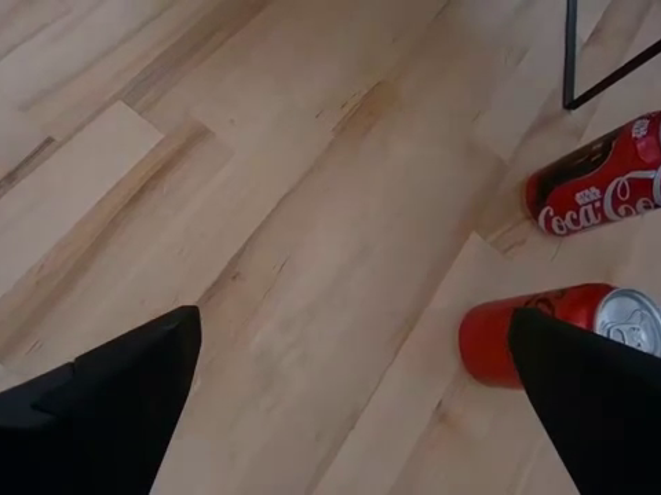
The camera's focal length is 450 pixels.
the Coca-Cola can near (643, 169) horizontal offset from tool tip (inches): right 8.0
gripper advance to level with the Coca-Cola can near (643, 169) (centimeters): 19.5
